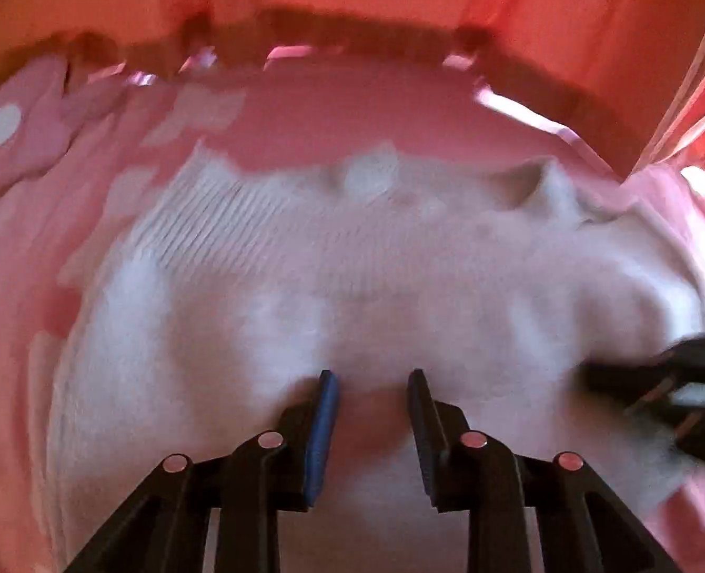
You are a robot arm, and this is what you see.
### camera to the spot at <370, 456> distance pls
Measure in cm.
It's about 12.6 centimetres away.

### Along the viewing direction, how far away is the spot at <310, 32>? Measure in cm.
Approximately 31.0 centimetres.

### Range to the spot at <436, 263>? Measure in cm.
I'd estimate 17.9 centimetres.

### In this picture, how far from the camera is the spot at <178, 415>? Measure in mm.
125 millimetres.

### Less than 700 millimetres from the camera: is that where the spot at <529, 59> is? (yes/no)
Yes.

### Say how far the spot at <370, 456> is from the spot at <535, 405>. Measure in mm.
88 millimetres or so.

